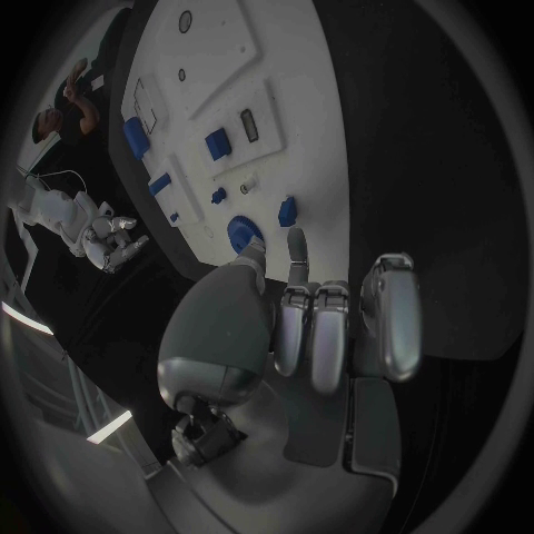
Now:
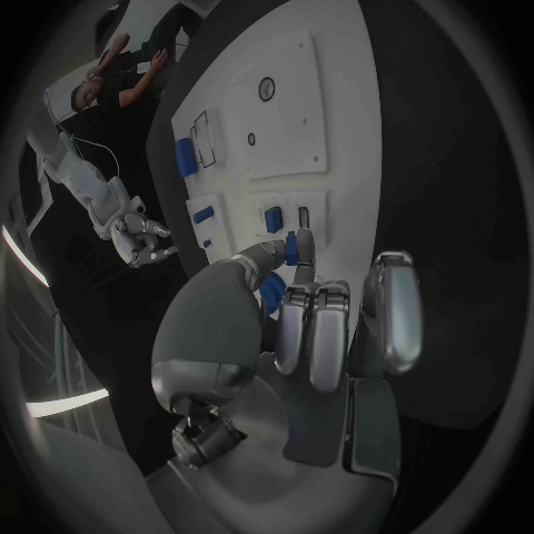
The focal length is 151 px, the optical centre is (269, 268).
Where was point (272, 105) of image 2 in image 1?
[191, 30]
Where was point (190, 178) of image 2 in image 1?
[146, 156]
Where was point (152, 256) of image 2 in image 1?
[124, 253]
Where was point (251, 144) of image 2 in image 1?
[182, 79]
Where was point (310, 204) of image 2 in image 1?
[251, 101]
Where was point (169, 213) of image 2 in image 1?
[142, 208]
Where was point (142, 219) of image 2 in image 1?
[108, 219]
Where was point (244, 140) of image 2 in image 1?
[176, 81]
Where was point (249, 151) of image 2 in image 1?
[183, 89]
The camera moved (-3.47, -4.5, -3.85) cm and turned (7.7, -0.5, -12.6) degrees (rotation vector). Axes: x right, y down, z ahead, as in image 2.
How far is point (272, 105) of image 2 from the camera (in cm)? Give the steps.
Match in image 1: (191, 30)
Lens distortion: too large to triangulate
Estimated depth ≈ 12.2 cm
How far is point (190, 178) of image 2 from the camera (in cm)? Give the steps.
Match in image 1: (146, 156)
Lens distortion: too large to triangulate
Estimated depth ≈ 29.1 cm
